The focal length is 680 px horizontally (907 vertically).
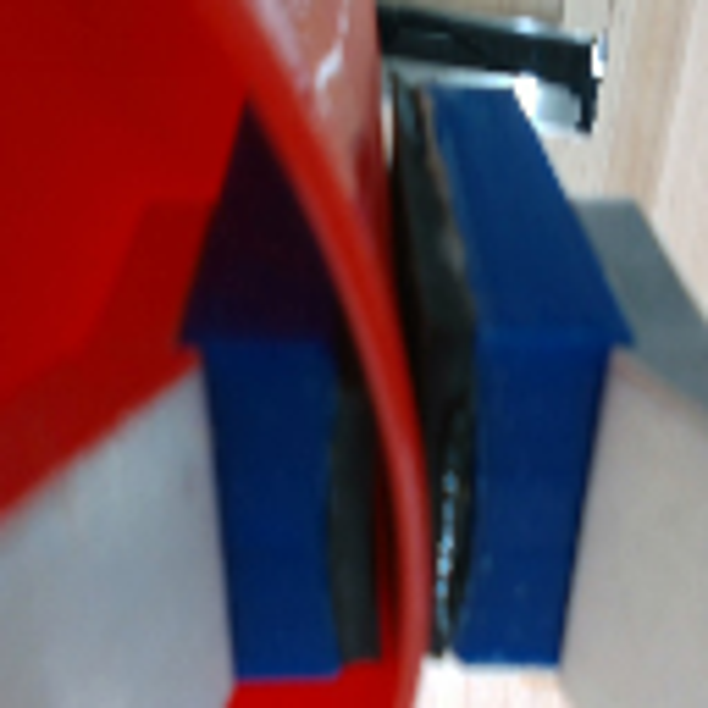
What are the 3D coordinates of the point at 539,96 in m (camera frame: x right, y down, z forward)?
(0.091, -0.095, 0.340)

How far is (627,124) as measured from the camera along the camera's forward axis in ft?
1.23

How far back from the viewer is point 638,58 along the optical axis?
365mm

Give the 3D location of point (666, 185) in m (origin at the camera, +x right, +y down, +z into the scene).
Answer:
(0.175, -0.070, 0.387)

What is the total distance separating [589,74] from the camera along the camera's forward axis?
0.34 metres

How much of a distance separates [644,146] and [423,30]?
0.14 m

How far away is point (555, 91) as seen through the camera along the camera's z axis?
0.34 m

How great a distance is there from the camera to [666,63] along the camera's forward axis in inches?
14.42

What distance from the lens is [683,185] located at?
0.39m

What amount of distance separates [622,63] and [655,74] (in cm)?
1.8

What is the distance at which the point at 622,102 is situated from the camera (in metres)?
0.37

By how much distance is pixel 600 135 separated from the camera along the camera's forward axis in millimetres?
378

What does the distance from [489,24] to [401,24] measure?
4.4 centimetres

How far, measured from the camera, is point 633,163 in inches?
15.07

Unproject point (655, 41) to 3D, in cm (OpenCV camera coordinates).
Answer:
(15.8, -12.2, 36.2)
